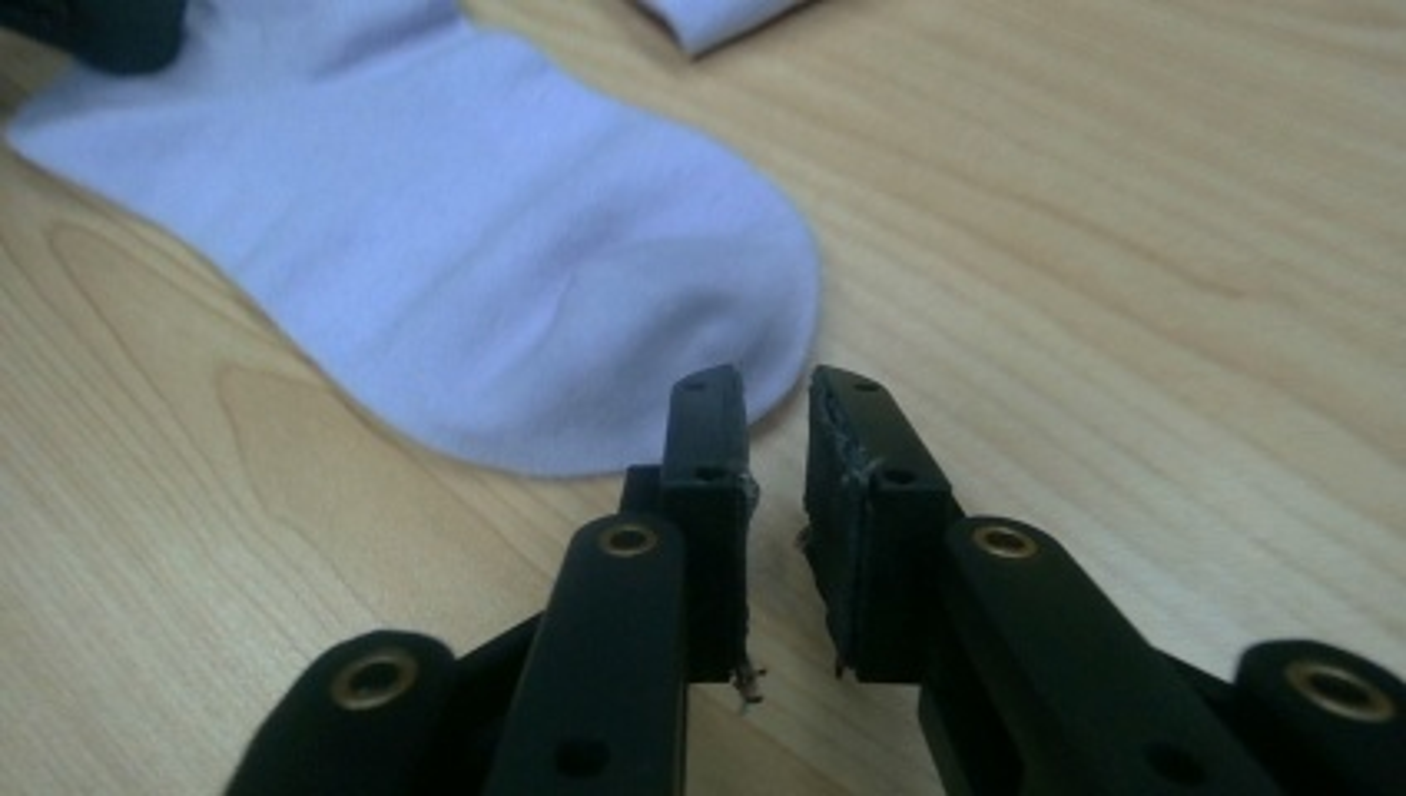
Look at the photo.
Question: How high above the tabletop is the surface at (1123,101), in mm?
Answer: 0 mm

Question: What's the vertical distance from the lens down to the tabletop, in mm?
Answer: 119 mm

